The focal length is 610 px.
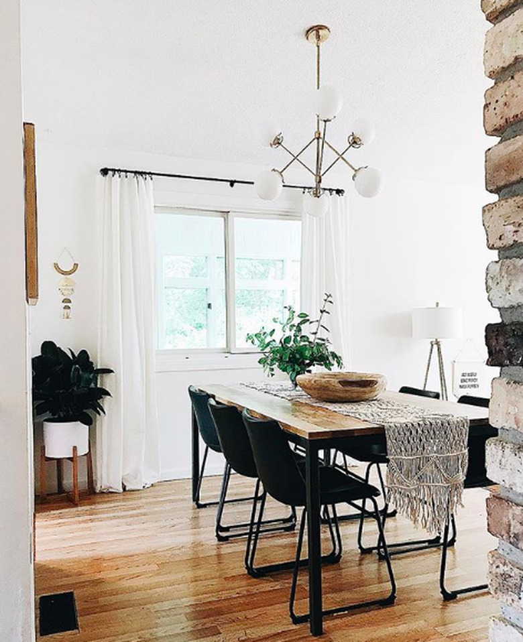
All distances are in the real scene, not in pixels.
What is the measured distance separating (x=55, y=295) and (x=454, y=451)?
3060 millimetres

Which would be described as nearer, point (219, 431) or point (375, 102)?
point (219, 431)

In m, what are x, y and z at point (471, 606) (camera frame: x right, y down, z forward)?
(0.87, 1.19, 2.55)

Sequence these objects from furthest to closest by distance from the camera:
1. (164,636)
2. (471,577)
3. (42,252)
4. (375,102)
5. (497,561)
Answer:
(42,252)
(375,102)
(471,577)
(164,636)
(497,561)

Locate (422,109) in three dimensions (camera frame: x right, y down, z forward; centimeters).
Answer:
(101, -133, 385)

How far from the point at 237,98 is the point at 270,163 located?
4.52 feet

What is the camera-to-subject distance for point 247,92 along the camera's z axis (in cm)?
357

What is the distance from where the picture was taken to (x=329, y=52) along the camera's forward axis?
10.00 ft

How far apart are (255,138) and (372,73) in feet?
4.16

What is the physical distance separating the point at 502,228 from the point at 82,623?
2369mm

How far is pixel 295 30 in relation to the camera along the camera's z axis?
9.26 feet

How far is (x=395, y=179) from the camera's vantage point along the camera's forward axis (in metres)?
5.50

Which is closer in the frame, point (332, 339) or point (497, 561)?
point (497, 561)

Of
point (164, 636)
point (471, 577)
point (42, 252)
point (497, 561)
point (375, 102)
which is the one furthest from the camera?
point (42, 252)

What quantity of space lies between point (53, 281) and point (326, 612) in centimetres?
299

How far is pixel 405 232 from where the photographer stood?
557 cm

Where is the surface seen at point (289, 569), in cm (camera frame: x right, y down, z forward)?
(13, 120, 295)

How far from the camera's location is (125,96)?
3.60 metres

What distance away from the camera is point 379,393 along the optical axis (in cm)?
322

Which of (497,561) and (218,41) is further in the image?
(218,41)

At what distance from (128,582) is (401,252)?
3787 millimetres

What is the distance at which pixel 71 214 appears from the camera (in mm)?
4457

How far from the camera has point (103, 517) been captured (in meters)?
3.82
